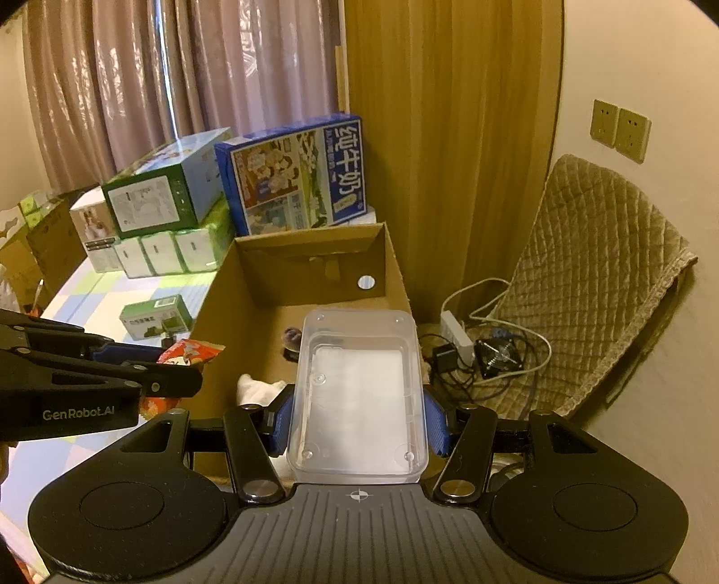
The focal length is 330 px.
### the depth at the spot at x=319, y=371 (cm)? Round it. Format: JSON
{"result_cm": 13}

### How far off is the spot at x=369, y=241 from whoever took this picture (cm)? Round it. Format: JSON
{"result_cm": 46}

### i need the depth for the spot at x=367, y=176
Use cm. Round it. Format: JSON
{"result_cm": 74}

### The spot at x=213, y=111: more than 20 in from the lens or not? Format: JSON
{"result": true}

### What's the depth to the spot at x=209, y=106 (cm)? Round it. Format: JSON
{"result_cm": 125}

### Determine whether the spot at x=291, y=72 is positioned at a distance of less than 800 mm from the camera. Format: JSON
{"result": false}

